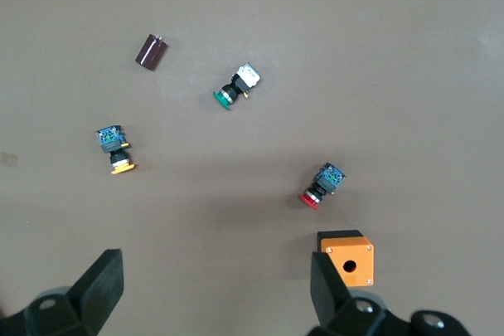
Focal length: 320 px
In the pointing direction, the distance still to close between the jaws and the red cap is 37.5 cm.
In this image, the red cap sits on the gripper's right.
